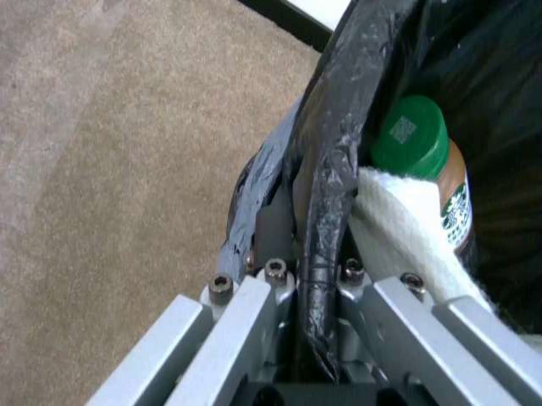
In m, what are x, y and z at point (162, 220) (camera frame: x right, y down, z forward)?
(-0.168, 0.021, 0.429)

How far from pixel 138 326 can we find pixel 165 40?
0.396 metres

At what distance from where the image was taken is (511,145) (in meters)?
0.184

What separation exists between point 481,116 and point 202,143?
411mm

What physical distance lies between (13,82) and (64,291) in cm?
25.5

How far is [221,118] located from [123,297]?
286 millimetres

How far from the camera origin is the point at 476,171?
0.202 m

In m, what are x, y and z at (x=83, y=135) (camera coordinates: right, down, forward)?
(-0.288, -0.077, 0.421)

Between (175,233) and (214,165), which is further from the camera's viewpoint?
(214,165)

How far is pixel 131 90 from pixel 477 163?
494 mm

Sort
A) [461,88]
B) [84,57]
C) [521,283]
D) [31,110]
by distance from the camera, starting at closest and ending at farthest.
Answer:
[461,88] → [521,283] → [31,110] → [84,57]

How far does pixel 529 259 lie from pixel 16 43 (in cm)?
66.3

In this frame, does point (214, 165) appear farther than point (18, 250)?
Yes

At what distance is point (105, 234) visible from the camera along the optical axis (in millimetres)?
393

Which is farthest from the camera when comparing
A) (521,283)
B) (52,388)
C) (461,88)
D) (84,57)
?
(84,57)

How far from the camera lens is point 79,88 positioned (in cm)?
44.0

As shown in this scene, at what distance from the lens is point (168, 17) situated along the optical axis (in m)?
0.552

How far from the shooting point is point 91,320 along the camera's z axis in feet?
1.175

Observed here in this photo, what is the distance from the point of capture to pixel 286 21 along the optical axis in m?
0.657

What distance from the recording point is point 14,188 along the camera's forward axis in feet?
1.209

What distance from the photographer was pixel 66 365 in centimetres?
33.7

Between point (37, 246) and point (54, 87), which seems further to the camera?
point (54, 87)

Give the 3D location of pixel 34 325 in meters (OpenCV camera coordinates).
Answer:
(-0.291, 0.114, 0.336)
